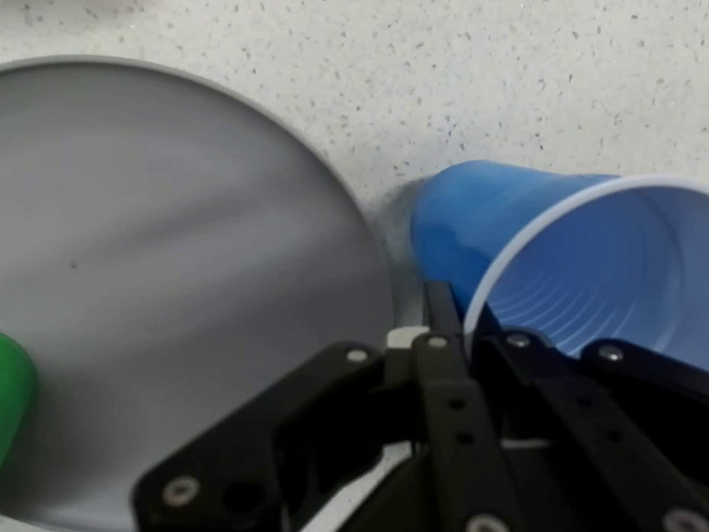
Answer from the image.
Measured from the camera, the gray plate at x=121, y=179 is 25.1cm away.
Pixel x=424, y=165 appears at a camera distance of 26.9cm.
Measured in 3D, the distance from pixel x=245, y=73 to the gray plate at x=121, y=179 is 7.3cm.
The distance between the camera and pixel x=589, y=244 comes out to 21.0cm.
The scene depth at pixel x=643, y=96 is 26.8cm.
In camera coordinates, pixel x=395, y=108 has a depth of 25.7cm.
Comparing how far pixel x=629, y=347 and pixel x=245, y=73 are from the camera, the farther is pixel x=245, y=73.
Measured from the camera, pixel x=635, y=82 is 26.5cm away.
